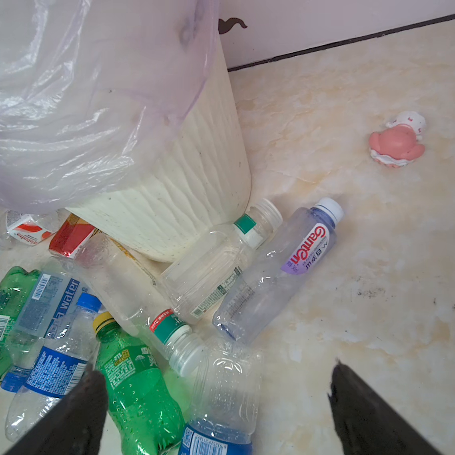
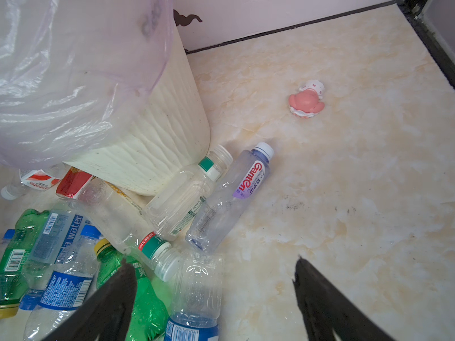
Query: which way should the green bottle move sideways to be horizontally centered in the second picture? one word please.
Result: right
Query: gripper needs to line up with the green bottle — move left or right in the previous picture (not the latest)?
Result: left
